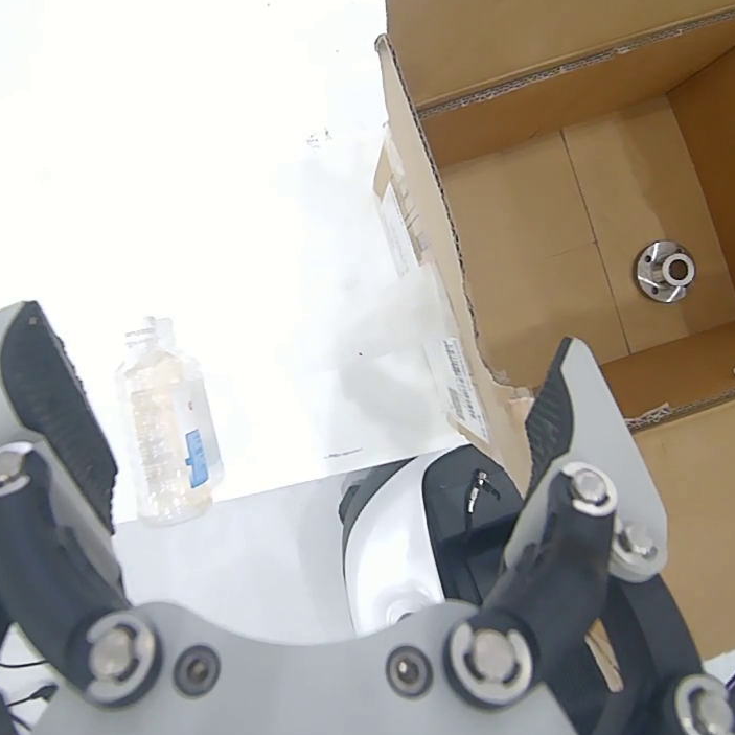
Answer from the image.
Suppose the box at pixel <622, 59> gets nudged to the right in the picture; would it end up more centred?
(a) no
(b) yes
(a)
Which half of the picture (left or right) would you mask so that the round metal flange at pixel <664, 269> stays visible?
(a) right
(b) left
(b)
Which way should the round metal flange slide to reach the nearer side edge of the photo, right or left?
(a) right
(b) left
(a)
